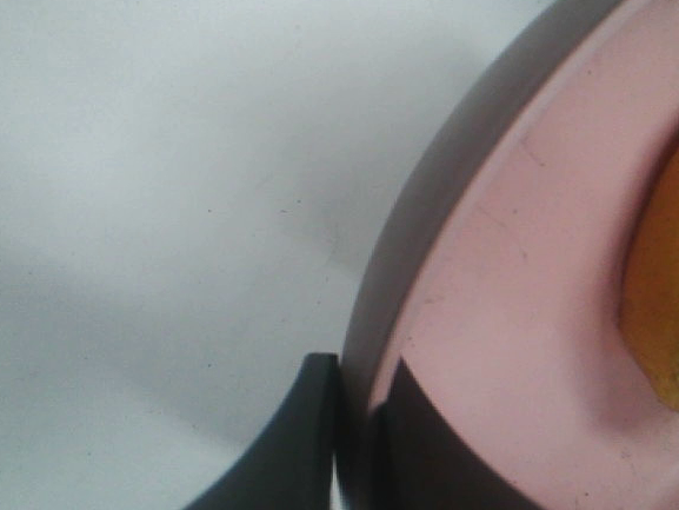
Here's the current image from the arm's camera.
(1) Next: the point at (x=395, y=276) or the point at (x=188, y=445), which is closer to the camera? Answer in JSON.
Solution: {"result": "point at (x=395, y=276)"}
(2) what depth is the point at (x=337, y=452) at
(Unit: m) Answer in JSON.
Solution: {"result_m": 0.102}
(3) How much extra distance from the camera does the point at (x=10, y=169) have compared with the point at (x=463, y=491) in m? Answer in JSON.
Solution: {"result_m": 0.120}
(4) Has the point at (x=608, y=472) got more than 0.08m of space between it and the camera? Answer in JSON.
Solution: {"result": true}
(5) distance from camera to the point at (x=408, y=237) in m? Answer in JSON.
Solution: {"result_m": 0.088}
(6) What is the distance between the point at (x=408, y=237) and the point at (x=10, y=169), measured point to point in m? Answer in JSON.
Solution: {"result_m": 0.156}
